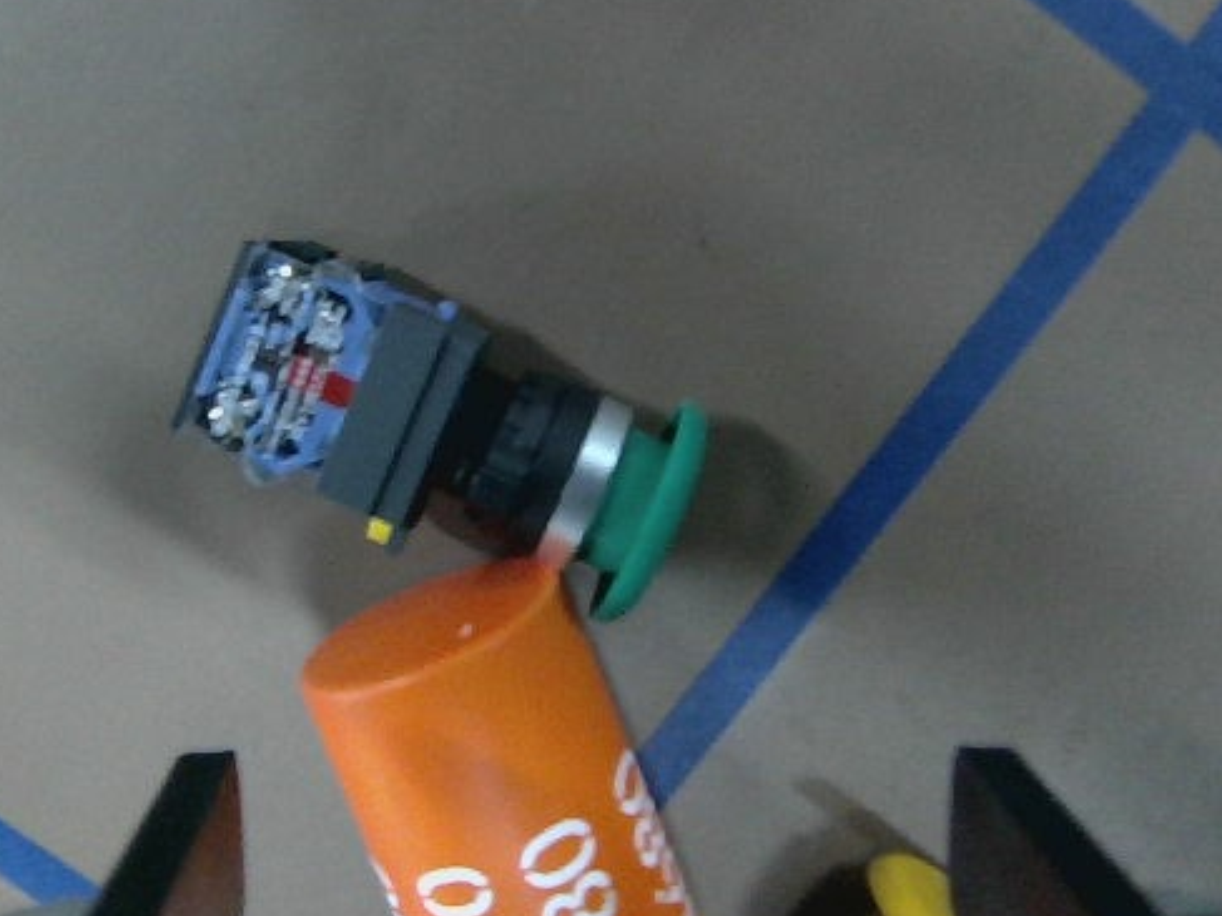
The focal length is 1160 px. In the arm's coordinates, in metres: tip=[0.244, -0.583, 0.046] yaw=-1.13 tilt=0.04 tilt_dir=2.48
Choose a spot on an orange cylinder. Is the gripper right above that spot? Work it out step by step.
Orange cylinder: pixel (462, 706)
Where the gripper would land: (596, 712)
Error right in the image: about -0.020 m
Error up in the image: about 0.004 m
Image right, in the arm's axes = (cos(yaw), sin(yaw)) = (cos(-1.13), sin(-1.13)) = (0.427, -0.904)
Image up, in the arm's axes = (-sin(yaw), cos(yaw)) = (0.904, 0.427)
Move = error right * image right + error up * image up = -0.020 * (0.427, -0.904) + 0.004 * (0.904, 0.427) = (-0.005, 0.020) m
Goal = tip + move = (0.244, -0.583) + (-0.005, 0.020) = (0.239, -0.563) m
Length of the move = sqrt((-0.005)^2 + 0.020^2) = 0.021 m
Lined up (within 0.02 m)? 0.021 >= 0.02, so no
